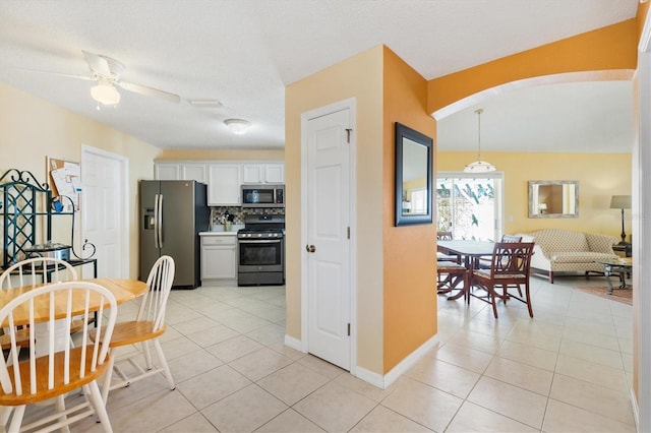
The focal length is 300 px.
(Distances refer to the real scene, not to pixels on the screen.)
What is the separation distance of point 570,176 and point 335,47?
6.12 metres

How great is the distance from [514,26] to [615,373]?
8.49ft

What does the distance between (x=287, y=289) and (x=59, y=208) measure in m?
2.57

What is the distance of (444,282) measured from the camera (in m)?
4.59

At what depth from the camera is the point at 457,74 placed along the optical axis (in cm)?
245

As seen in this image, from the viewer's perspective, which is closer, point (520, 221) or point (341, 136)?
point (341, 136)

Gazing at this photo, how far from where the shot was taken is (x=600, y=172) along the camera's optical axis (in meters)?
5.96

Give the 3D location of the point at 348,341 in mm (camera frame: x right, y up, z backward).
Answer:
(176, -959, -2330)

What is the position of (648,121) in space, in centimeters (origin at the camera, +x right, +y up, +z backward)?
(163, 48, -153)

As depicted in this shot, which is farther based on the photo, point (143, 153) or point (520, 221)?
point (520, 221)

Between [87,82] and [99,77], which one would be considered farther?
[87,82]

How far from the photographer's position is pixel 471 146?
5.57m

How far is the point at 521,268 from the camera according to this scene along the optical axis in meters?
3.63

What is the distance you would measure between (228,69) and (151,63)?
0.58 m

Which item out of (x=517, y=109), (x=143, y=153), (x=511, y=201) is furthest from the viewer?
(x=511, y=201)

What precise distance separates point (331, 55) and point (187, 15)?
975 millimetres

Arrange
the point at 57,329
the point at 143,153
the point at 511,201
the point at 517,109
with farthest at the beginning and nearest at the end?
the point at 511,201 → the point at 143,153 → the point at 517,109 → the point at 57,329

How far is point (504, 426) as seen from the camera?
5.69 feet

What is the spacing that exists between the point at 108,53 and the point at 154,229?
10.1 ft

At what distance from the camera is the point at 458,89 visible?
2.45 meters

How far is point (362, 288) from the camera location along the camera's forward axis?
2246 mm

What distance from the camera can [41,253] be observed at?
108 inches

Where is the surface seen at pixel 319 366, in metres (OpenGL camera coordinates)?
(-0.04, -1.19, -2.40)
